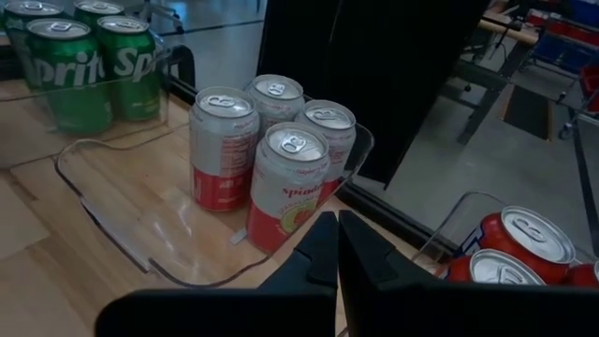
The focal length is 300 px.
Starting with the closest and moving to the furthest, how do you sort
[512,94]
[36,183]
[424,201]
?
1. [36,183]
2. [424,201]
3. [512,94]

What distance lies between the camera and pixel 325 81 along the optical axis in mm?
1429

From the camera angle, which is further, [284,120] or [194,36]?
[194,36]

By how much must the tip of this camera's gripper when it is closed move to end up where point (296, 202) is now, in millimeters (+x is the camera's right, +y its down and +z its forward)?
(-14, 9, 150)

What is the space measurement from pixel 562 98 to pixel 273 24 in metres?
3.426

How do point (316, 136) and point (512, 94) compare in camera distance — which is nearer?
point (316, 136)

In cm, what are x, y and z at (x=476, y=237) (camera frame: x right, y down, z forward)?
(14.4, 5.5, 24.7)

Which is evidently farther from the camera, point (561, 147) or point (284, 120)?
point (561, 147)

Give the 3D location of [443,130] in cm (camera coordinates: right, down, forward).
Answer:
(112.4, -31.4, 238.6)

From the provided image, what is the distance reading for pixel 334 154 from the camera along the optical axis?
0.295m

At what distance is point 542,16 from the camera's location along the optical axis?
6.321ft

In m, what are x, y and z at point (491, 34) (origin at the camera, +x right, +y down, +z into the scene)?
(1.203, -0.855, 1.892)

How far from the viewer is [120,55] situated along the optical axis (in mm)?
369

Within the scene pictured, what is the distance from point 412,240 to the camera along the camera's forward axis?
1.196ft

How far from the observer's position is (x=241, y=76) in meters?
2.387

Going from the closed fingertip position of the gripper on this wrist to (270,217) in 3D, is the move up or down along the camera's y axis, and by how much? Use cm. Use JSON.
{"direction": "down", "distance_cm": 2.4}

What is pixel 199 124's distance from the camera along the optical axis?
0.877 feet

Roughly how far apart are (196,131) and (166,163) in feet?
0.453

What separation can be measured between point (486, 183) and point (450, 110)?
0.961 meters

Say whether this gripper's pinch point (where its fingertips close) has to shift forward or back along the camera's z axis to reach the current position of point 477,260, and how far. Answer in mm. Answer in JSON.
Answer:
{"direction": "forward", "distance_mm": 93}

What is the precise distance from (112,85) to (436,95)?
4.039 feet

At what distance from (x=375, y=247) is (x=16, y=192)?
1.273 feet

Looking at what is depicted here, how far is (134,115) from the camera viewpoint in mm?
427

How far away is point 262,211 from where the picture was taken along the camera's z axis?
0.276 meters

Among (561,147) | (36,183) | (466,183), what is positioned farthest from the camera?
(561,147)

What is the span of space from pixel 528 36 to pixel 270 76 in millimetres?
2063

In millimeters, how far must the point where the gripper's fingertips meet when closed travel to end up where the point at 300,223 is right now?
178
